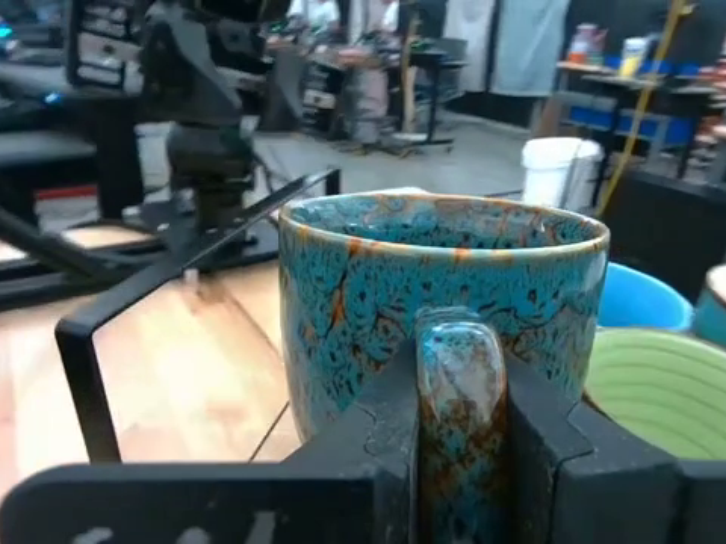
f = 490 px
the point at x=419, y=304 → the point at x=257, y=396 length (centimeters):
29.3
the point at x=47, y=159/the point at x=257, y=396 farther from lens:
point at x=47, y=159
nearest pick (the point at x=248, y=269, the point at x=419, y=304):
point at x=419, y=304
